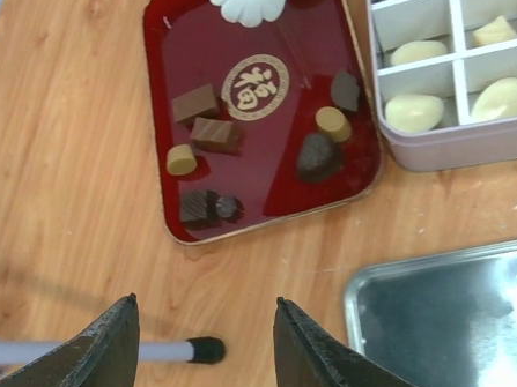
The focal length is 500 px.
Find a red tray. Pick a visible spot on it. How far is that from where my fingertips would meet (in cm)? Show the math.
Where the fingertips would meet: pixel (205, 308), depth ≈ 14.9 cm
Red tray: pixel (202, 49), depth ≈ 42.4 cm
Ahead = object depth - fingertip depth = 42.4 - 14.9 = 27.5 cm
Right of the fingertips ≈ -0.5 cm
Down from the fingertips ≈ -18.8 cm
Straight-line distance = sqrt(ahead^2 + right^2 + down^2) = sqrt(27.5^2 + (-0.5)^2 + (-18.8)^2) = 33.3 cm
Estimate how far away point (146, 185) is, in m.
0.423
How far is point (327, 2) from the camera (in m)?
0.377
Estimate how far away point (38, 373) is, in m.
0.089
